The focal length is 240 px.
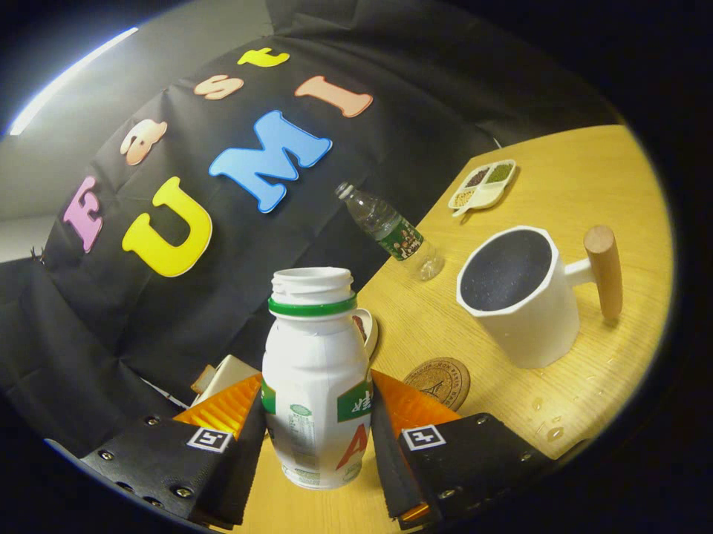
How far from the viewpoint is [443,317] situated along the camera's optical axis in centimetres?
28.3

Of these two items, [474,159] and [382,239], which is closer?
[382,239]

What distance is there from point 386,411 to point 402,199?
2.599 ft

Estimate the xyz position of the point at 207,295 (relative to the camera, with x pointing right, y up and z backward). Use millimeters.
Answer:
(-461, -100, -654)

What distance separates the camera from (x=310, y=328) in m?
0.093

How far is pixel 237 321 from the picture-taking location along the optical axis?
2.224 feet

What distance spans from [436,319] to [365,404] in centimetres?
21.4

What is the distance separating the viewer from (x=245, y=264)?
2.243ft

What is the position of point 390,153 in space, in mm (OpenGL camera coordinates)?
(132, 456, -771)

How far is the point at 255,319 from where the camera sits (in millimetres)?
692

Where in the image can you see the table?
(582, 185)

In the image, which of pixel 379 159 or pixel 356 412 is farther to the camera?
pixel 379 159

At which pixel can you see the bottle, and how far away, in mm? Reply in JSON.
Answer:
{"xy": [315, 386], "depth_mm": 87}

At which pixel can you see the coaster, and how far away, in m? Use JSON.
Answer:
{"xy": [438, 382], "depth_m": 0.193}

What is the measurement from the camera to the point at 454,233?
44.2cm

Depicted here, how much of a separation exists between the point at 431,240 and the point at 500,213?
0.189m

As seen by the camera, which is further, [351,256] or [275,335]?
[351,256]

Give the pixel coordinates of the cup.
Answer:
(519, 297)

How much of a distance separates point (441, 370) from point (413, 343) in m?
0.082

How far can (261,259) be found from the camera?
0.695 m

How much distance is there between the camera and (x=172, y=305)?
619mm
